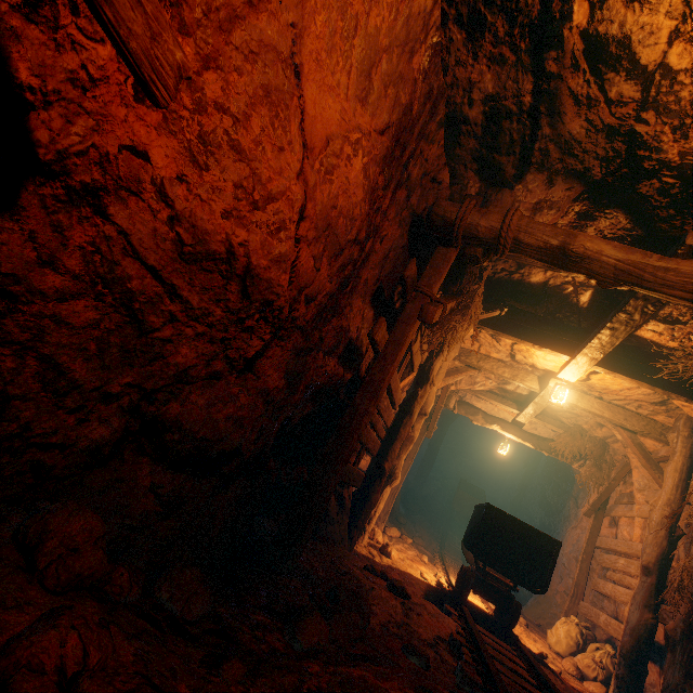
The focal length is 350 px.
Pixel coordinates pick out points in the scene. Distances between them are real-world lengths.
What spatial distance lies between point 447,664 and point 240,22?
4753 mm

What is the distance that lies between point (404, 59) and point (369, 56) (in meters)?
0.51

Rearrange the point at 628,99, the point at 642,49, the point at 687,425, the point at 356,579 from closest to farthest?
the point at 642,49
the point at 628,99
the point at 356,579
the point at 687,425

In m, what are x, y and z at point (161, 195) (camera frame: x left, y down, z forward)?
(0.83, -0.68, 1.56)

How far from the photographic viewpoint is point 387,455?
5.56m

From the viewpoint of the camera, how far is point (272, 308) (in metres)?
2.34

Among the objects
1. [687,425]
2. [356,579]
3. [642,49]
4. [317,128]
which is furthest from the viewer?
[687,425]

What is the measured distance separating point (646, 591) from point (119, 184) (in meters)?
7.75

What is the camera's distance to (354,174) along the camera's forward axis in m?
2.65

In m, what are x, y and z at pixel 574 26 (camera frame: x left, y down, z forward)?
(-1.64, -2.31, 2.50)

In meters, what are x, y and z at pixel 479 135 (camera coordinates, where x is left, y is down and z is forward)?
(-1.39, -2.20, 3.62)

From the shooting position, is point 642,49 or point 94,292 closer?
point 94,292

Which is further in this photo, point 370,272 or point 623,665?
point 623,665

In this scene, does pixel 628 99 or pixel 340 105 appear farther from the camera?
pixel 628 99

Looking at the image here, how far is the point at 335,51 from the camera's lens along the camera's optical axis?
2217mm

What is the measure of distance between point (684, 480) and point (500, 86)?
254 inches

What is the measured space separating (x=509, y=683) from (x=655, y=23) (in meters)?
5.04

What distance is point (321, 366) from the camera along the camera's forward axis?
3.44 meters

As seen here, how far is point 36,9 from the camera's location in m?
0.91

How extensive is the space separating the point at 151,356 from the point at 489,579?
5509 mm

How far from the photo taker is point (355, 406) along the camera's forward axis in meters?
3.42

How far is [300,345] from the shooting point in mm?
3004

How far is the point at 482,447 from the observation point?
18.9 m
